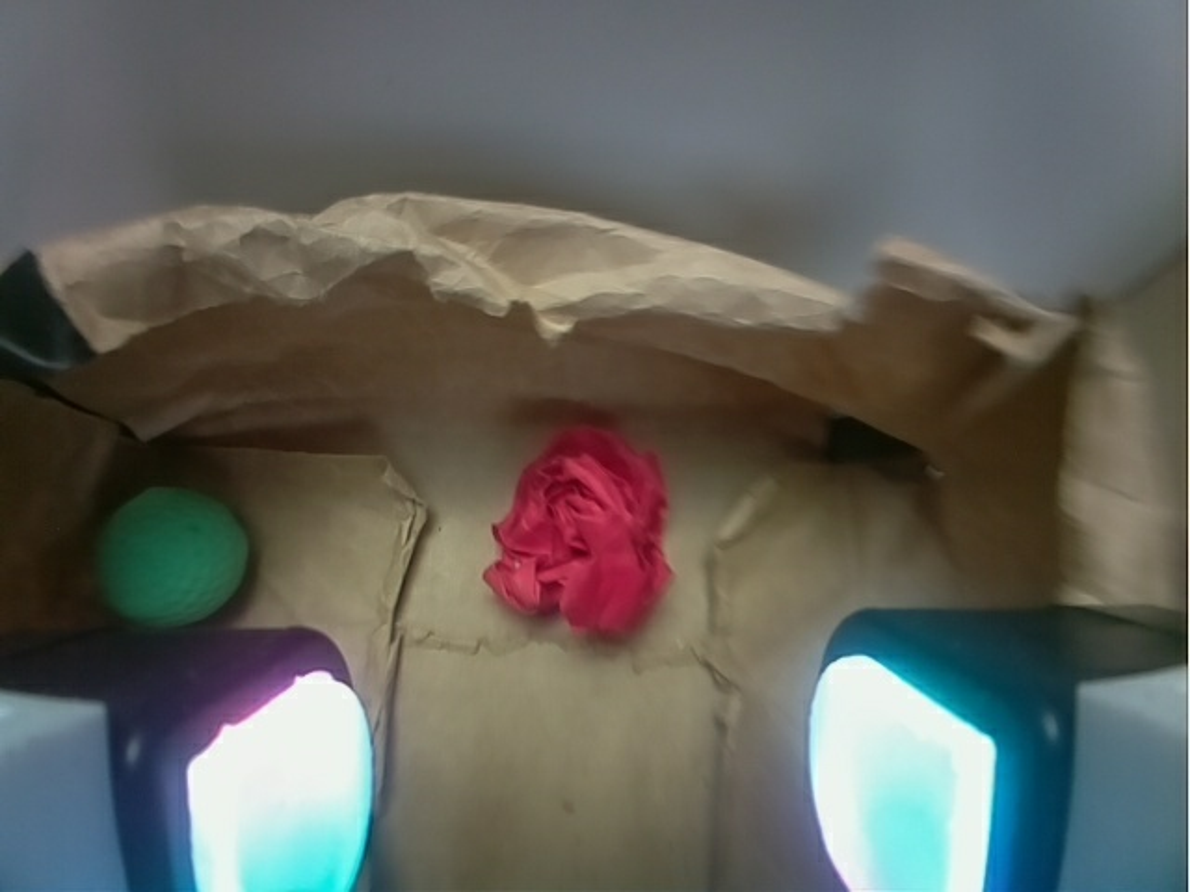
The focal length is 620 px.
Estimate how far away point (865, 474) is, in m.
0.20
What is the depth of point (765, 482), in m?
0.21
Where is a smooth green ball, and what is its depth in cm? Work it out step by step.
Pixel: (171, 547)
Endpoints: (99, 556), (248, 556)
Span in the image = 248 - 99 = 149 px
Physical span ≈ 3.9 cm
Distance = focal length * physical span / span in the image = 620 * 3.9 / 149 = 16.2 cm
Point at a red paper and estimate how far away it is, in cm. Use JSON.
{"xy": [581, 530], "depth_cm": 17.3}
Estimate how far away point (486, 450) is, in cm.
20.9
